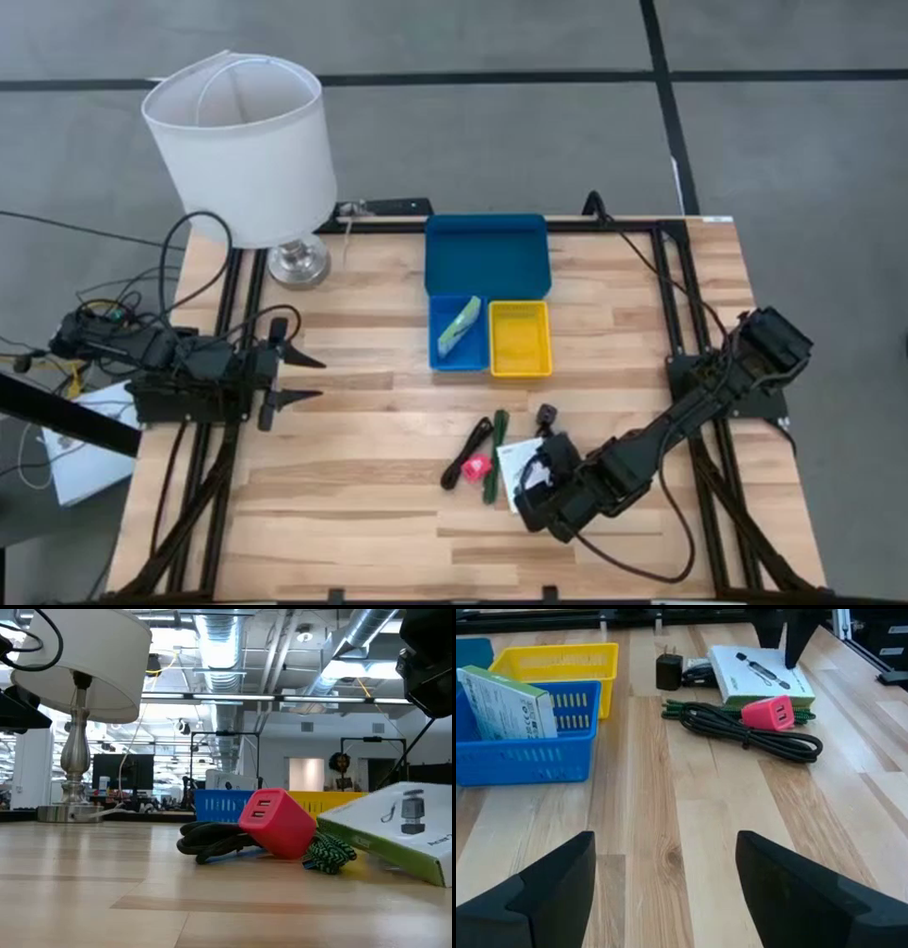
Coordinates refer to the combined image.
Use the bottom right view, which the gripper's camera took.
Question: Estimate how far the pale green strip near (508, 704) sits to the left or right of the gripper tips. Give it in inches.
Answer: Something like 5.0 in to the left.

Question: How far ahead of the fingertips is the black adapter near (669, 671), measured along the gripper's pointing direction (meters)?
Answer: Roughly 0.396 m ahead of the tips.

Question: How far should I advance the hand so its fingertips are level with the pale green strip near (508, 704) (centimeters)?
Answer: Approximately 22.6 cm.

